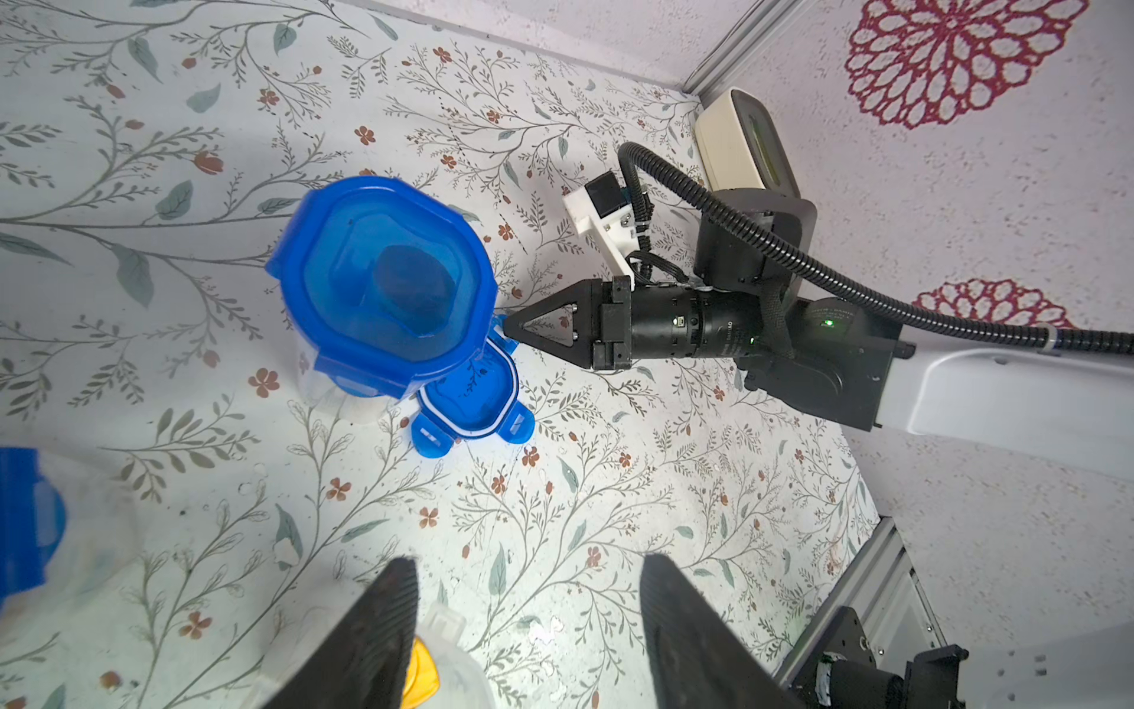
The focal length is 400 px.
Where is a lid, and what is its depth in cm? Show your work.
Position in the image: (380, 264)
Edge pixels: (338, 181), (432, 379)
Size in pixels = √((432 − 338)² + (379 − 181)²) = 219 px
True size ≈ 8.6 cm
Depth = focal length × true size / size in pixels = 400 × 8.6 / 219 = 15.7 cm
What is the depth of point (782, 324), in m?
0.273
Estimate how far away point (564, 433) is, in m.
0.348
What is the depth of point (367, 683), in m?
0.066
